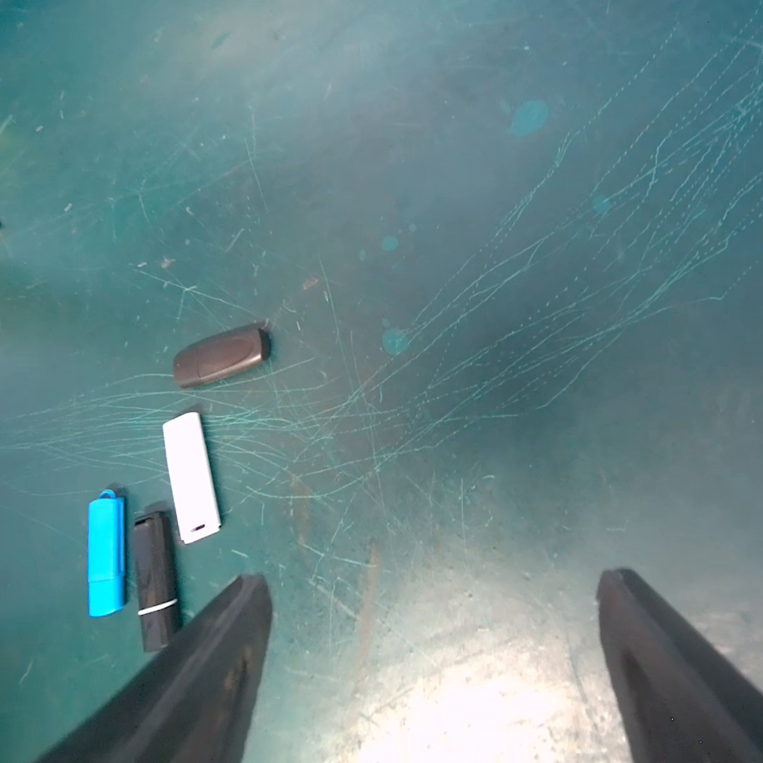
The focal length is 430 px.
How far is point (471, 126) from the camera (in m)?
0.22
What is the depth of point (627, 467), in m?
0.17
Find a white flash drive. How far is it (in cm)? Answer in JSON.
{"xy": [198, 517], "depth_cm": 21.3}
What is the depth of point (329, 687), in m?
0.18
